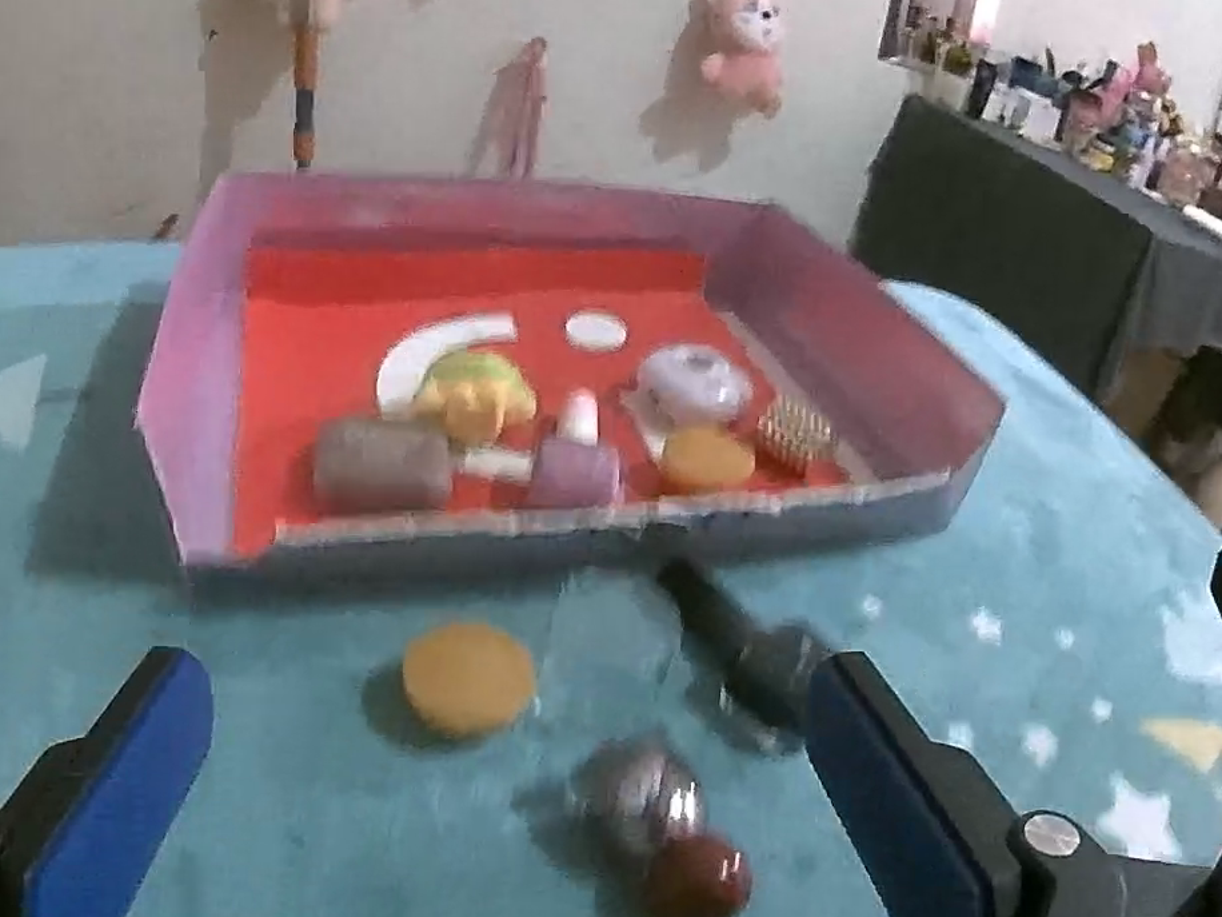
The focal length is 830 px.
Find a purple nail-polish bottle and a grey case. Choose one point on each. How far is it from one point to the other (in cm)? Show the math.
Purple nail-polish bottle: at (574, 466), depth ≈ 29.7 cm
Grey case: at (380, 459), depth ≈ 28.6 cm
Difference across the image ≈ 6.8 cm
Depth difference = 29.7 - 28.6 = 1.1 cm
Total distance = sqrt(difference across the image^2 + depth difference^2) = sqrt(6.8^2 + 1.1^2) = 6.9 cm
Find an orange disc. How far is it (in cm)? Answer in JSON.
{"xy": [707, 459], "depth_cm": 31.9}
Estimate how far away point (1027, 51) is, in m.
1.401
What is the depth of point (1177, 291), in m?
0.968
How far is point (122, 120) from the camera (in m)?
1.205
